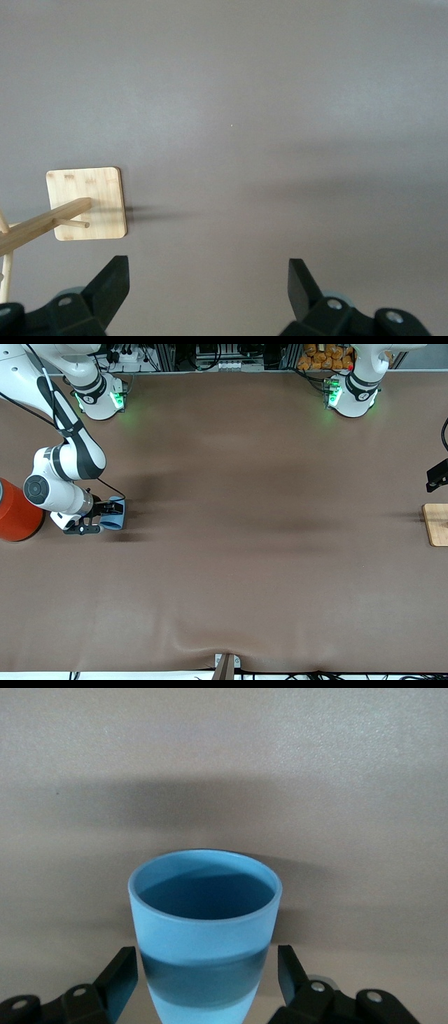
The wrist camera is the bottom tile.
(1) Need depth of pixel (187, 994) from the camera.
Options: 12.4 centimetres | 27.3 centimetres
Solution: 12.4 centimetres
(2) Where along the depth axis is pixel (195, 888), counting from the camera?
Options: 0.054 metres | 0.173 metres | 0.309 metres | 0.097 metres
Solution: 0.173 metres
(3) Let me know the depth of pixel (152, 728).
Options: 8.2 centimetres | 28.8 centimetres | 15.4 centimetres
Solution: 15.4 centimetres
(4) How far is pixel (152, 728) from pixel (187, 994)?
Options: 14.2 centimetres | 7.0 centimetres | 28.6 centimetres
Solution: 14.2 centimetres
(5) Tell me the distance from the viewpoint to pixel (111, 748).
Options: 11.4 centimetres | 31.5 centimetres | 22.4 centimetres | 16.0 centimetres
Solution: 16.0 centimetres
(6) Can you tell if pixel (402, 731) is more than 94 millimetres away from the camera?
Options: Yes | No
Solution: Yes
